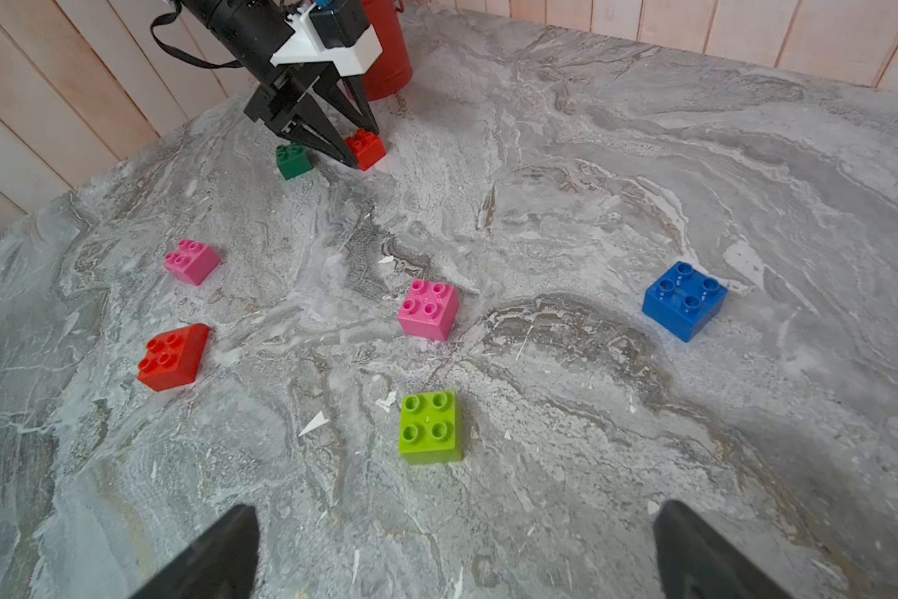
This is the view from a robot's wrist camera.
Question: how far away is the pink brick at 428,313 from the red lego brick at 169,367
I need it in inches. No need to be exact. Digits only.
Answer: 8

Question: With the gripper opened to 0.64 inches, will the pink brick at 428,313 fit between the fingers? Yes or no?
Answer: no

